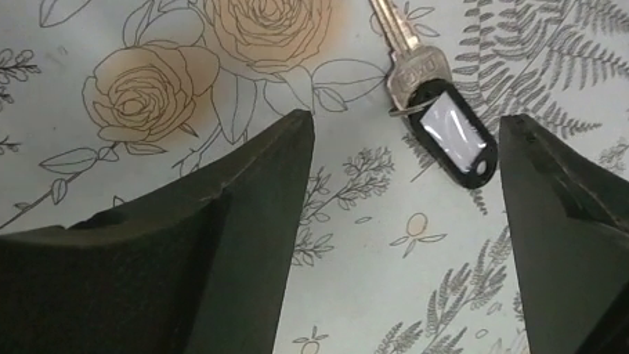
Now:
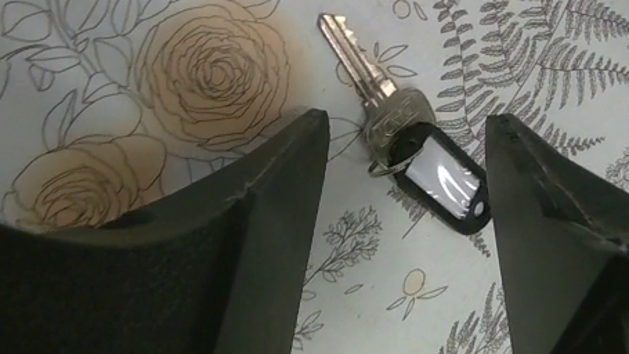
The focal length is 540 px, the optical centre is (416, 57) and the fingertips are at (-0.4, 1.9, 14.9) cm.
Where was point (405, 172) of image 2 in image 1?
[420, 119]
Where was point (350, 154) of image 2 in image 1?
[374, 96]
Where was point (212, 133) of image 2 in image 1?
[259, 56]
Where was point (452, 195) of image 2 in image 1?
[460, 150]
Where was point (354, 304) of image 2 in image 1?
[362, 234]
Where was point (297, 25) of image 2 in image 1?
out of view
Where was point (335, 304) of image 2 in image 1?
[345, 231]
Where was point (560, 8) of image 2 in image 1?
out of view
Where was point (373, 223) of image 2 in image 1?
[387, 163]
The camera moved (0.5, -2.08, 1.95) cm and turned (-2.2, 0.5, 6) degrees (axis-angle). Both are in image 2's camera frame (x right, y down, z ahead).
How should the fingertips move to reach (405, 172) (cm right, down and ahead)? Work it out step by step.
Same point in image 1: (420, 119)
Lens distortion: small
Without the rotation = (420, 119) rotated by (2.2, -0.5, -6) degrees = (421, 98)
Parallax in y = 98 - 172 = -74 px
Pixels from centre = 98 - 57 = 41 px
Depth = (focal length * move down - pixels from centre * move ahead) / parallax = (540 * (-2.08) - 41 * 1.95) / (-74) = (-1123.2 - 79.95) / (-74) = -1203.15 / (-74) = 16.3 cm
Right of the camera = (x - centre x) * depth / focal length = (405 - 416) * 16.3 / 540 = -0.3 cm
Down from the camera = (y - centre y) * depth / focal length = (172 - 57) * 16.3 / 540 = 3.5 cm
From the fingertips = (right, down, depth) - fingertips = (-0.3, 3.5, 16.3) - (-0.4, 1.9, 14.9) = (0.1, 1.6, 1.4) cm
Would closing now pinch that exact spot? no
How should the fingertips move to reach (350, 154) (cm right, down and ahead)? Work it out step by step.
Same point in image 1: (374, 96)
Lens distortion: small
Without the rotation = (374, 96) rotated by (2.2, -0.5, -6) degrees = (373, 80)
Parallax in y = 80 - 154 = -74 px
Pixels from centre = 80 - 57 = 23 px
Depth = (focal length * move down - pixels from centre * move ahead) / parallax = (540 * (-2.08) - 23 * 1.95) / (-74) = (-1123.2 - 44.85) / (-74) = -1168.05 / (-74) = 15.8 cm
Right of the camera = (x - centre x) * depth / focal length = (350 - 416) * 15.8 / 540 = -1.9 cm
Down from the camera = (y - centre y) * depth / focal length = (154 - 57) * 15.8 / 540 = 2.8 cm
From the fingertips = (right, down, depth) - fingertips = (-1.9, 2.8, 15.8) - (-0.4, 1.9, 14.9) = (-1.5, 0.9, 0.9) cm
Would closing now pinch that exact spot? maybe
